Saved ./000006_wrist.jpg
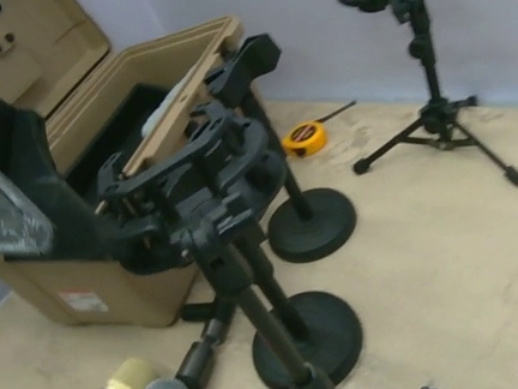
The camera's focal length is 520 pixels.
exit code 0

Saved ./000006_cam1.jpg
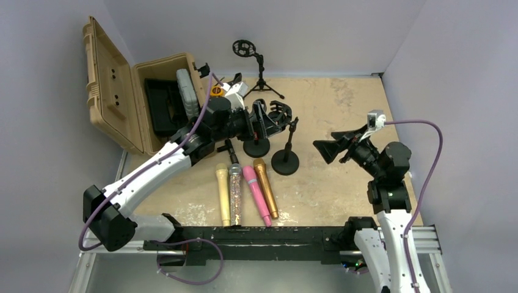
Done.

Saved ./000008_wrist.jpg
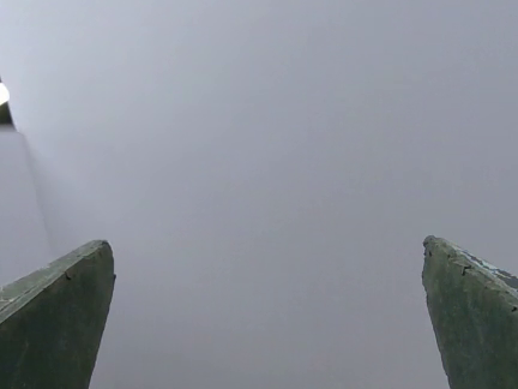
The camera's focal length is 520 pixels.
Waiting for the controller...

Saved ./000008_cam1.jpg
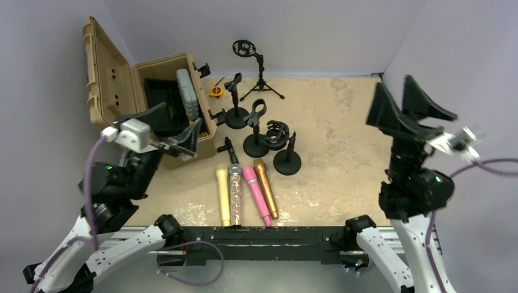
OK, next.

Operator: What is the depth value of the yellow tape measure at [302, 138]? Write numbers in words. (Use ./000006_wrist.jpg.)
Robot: Fifty-seven centimetres.
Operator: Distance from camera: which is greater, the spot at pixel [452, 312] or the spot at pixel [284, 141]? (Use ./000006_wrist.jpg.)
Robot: The spot at pixel [284, 141].
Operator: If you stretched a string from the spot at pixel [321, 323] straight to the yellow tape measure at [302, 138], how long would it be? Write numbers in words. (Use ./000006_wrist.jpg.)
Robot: Twenty-two centimetres.
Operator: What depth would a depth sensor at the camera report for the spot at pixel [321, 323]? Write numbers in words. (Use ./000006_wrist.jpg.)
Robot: Forty-two centimetres.
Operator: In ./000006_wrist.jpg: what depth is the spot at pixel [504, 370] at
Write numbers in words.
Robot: Nine centimetres.
